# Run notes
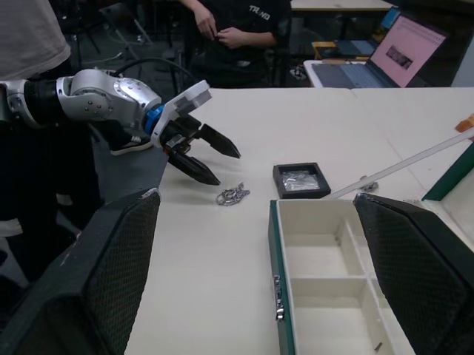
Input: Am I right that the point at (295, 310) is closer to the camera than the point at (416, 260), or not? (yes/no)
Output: no
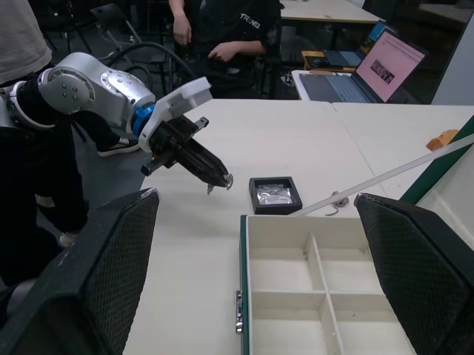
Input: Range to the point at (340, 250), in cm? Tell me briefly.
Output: 35.8 centimeters, roughly.
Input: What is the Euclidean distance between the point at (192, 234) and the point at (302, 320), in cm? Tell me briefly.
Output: About 16.7 centimeters.
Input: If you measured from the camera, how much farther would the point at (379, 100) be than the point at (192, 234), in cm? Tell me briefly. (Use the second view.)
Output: Around 66.3 centimeters deeper.
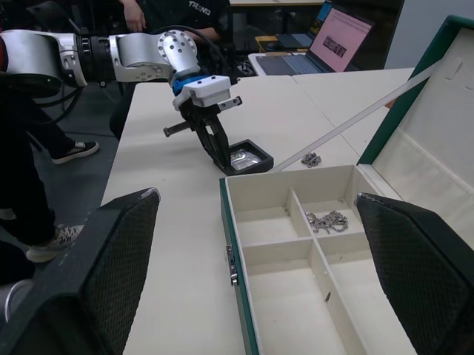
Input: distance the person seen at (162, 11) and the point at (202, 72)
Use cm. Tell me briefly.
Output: Roughly 113.5 centimeters in a straight line.
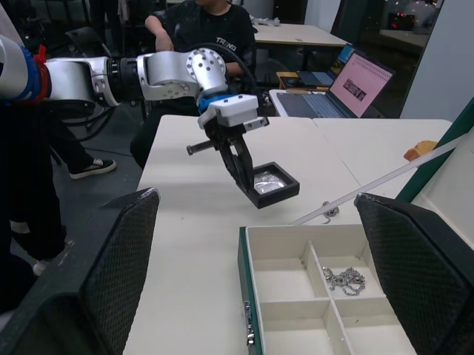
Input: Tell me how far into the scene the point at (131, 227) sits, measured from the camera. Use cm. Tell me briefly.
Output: That's 7.8 centimeters.
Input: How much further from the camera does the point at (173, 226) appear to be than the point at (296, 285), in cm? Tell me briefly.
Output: 7.5 centimeters farther.
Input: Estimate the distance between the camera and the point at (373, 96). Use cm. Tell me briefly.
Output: Maybe 104.3 centimeters.
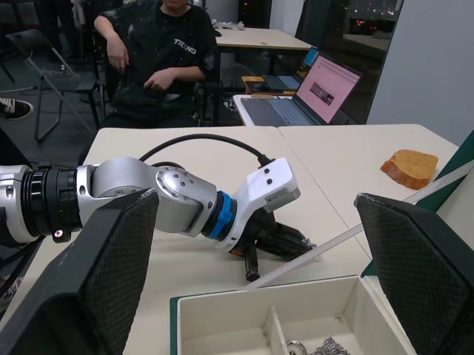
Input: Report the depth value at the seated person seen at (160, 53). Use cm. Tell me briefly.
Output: 127.9 centimeters, roughly.
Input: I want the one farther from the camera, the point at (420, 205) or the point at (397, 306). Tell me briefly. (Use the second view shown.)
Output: the point at (420, 205)
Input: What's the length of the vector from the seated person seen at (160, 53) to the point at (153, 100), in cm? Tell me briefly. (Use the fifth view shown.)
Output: Roughly 21.5 centimeters.
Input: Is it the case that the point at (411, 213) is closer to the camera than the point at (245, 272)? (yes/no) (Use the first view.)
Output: yes
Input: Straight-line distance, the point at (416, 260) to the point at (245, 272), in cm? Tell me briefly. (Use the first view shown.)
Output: 26.0 centimeters or so.
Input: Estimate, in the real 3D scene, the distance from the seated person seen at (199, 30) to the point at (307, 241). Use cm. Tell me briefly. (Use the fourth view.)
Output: 133.6 centimeters or so.
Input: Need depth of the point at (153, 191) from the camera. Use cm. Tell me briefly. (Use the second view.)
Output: Approximately 10.0 centimeters.
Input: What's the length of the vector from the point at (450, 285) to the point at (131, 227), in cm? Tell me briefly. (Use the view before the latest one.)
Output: approx 7.6 centimeters
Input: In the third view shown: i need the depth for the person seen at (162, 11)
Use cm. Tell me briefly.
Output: I'd say 132.5 centimeters.
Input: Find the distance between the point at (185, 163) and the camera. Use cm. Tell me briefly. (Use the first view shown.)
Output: Depth: 39.5 centimeters.
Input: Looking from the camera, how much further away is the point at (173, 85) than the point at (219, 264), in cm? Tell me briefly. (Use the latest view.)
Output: 98.6 centimeters, approximately.
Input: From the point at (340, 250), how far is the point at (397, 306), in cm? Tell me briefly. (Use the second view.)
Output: Somewhere around 29.6 centimeters.
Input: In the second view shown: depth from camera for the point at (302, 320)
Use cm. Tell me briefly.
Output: 29.0 centimeters from the camera.
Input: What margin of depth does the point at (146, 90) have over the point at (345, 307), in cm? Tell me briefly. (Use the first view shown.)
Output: Something like 12.8 centimeters.
